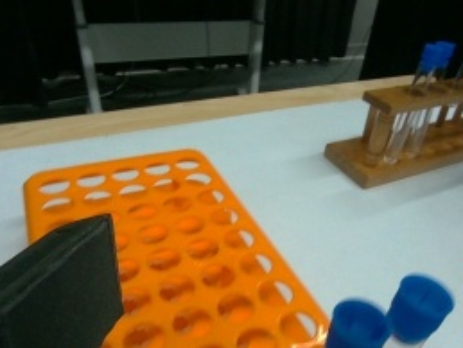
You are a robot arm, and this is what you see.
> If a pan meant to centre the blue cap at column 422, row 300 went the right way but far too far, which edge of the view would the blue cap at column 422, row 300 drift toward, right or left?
left
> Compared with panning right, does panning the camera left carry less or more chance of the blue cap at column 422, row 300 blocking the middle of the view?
less
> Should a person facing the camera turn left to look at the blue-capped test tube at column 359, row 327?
yes
